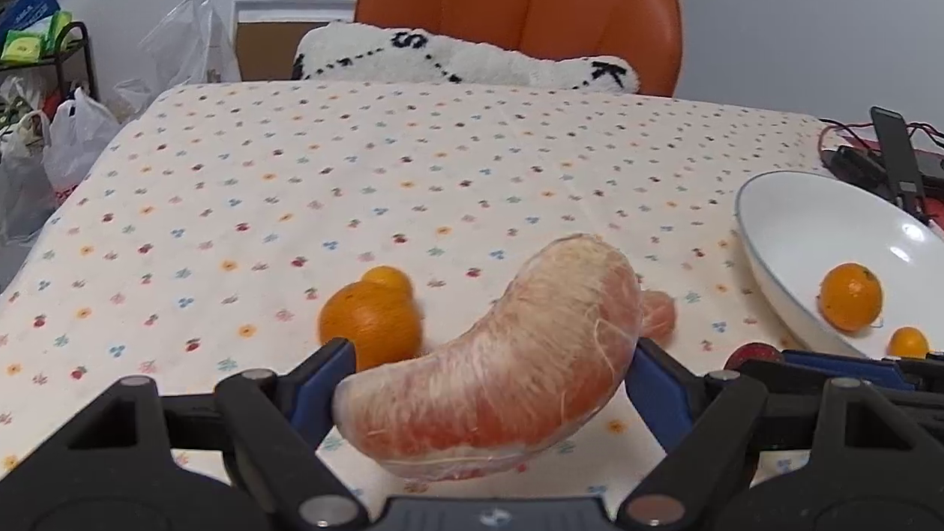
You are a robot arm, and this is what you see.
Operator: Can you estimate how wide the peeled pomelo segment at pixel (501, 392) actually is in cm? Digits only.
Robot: 3.5
